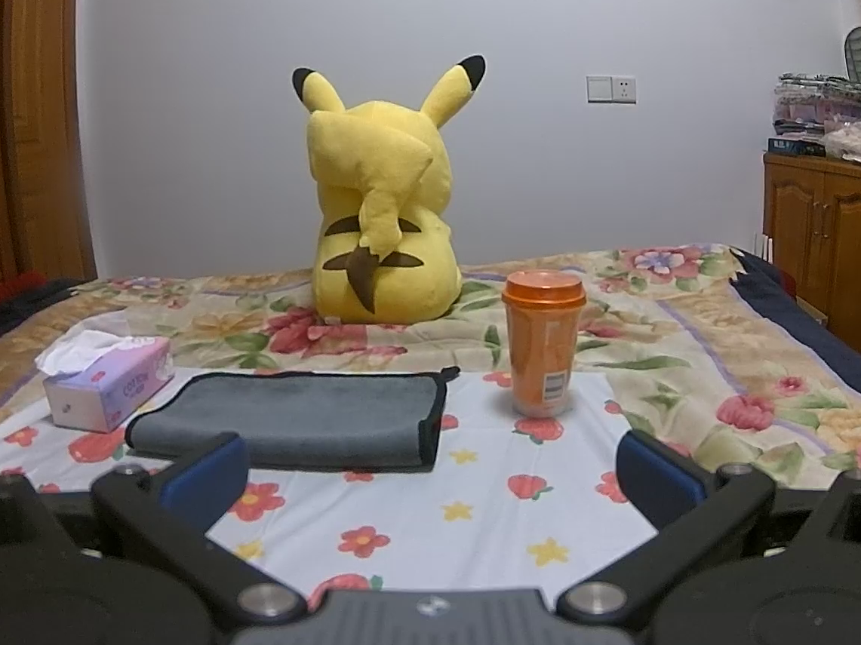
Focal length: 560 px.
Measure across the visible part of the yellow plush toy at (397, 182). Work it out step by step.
Real span ≈ 35.5 cm
Edge pixels: (391, 103), (408, 323)
Span in pixels = √((408 − 391)² + (323 − 103)²) = 221 px
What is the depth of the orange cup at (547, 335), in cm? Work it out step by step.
Real span ≈ 14.3 cm
Edge pixels: (541, 270), (556, 414)
Span in pixels = √((556 − 541)² + (414 − 270)²) = 145 px
Depth = focal length × real span ÷ span in pixels = 560 × 14.3 ÷ 145 = 55.2 cm
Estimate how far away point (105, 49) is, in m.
1.710
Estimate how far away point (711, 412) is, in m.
0.549
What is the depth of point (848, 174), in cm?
122.2
